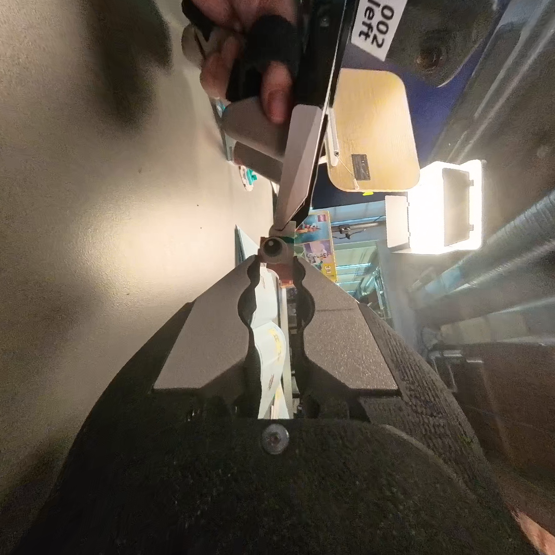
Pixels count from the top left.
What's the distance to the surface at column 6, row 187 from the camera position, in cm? 6.6 centimetres
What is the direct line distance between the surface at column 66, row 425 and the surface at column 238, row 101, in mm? 169 millimetres
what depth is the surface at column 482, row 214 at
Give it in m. 0.545 metres
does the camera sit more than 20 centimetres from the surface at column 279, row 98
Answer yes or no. No
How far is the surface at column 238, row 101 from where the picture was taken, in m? 0.136 metres
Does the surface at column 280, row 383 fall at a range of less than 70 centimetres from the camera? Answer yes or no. Yes
